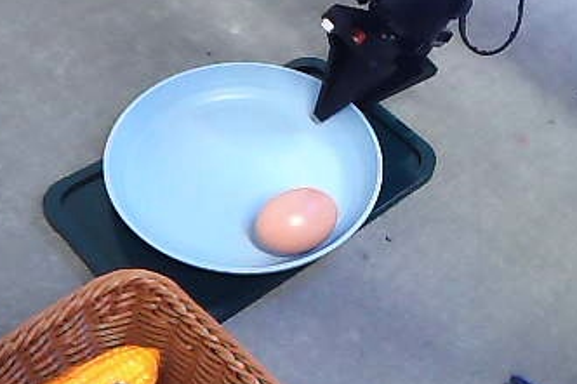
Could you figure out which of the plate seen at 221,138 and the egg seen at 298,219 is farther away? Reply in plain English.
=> Seen from the camera, of the plate seen at 221,138 and the egg seen at 298,219 the further one is the plate.
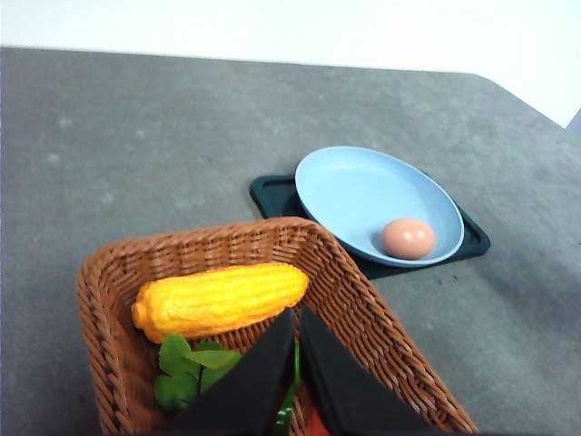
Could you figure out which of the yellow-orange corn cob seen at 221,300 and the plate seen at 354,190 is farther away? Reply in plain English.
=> Seen from the camera, of the yellow-orange corn cob seen at 221,300 and the plate seen at 354,190 the further one is the plate.
